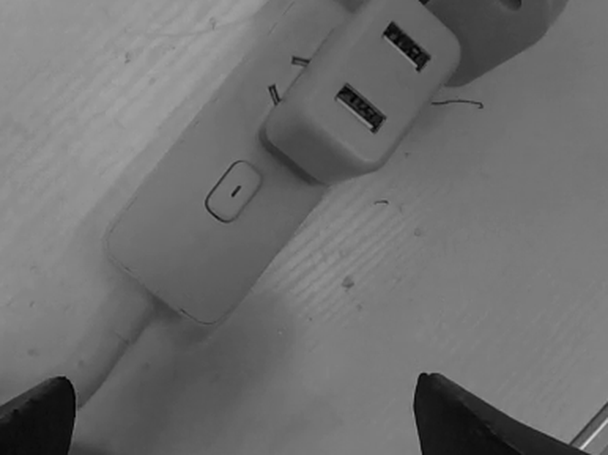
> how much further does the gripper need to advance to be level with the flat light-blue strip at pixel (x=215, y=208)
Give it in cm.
6.2
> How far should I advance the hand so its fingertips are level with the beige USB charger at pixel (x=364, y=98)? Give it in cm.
4.2
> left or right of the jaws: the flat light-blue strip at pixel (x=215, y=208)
left
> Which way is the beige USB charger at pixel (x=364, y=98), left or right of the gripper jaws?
right
